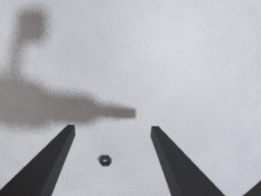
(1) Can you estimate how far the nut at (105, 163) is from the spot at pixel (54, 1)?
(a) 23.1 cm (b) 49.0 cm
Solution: (a)
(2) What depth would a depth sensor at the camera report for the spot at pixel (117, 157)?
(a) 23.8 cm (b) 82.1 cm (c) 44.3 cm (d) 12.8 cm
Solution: (a)
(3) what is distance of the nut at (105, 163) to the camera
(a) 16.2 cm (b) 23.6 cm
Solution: (b)
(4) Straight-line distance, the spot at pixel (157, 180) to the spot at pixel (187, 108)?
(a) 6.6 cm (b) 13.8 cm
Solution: (b)
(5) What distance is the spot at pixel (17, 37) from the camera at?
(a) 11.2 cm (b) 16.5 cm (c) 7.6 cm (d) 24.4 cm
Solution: (b)
